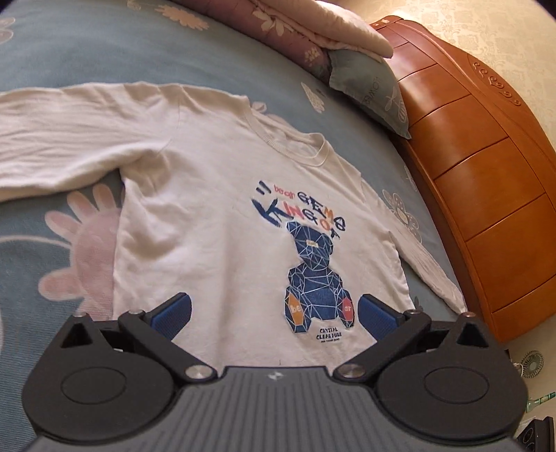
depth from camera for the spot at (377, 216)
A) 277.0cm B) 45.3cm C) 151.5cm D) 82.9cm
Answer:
B) 45.3cm
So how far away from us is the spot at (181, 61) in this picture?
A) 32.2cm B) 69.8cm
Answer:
A) 32.2cm
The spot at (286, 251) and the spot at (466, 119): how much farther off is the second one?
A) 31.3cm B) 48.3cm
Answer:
B) 48.3cm
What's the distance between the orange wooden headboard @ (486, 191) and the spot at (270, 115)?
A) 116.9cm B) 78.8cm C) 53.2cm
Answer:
B) 78.8cm
